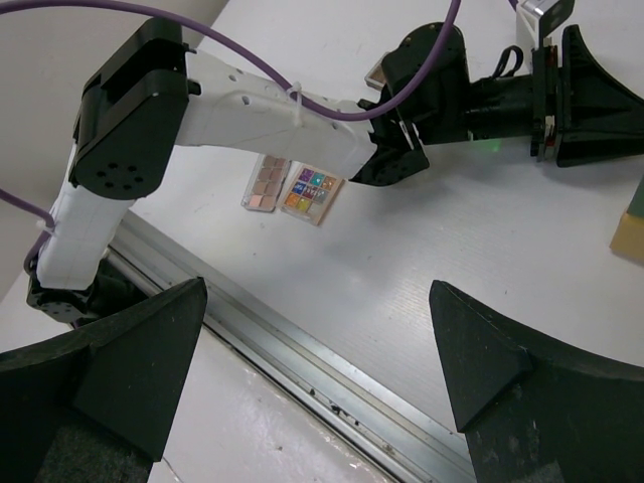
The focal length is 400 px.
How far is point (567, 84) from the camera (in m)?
0.327
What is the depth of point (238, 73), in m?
0.312
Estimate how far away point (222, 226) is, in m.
0.561
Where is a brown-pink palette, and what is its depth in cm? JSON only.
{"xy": [266, 186], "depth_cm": 54.9}
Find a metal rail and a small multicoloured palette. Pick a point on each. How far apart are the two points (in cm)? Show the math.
Metal rail: at (332, 362), depth ≈ 42.0 cm
Small multicoloured palette: at (310, 193), depth ≈ 51.2 cm
Gap in the image plane ≈ 19.2 cm
Depth gap = 51.2 − 42.0 = 9.2 cm
Distance = √(gap in the image plane² + depth gap²) = √(19.2² + 9.2²) = 21.3 cm
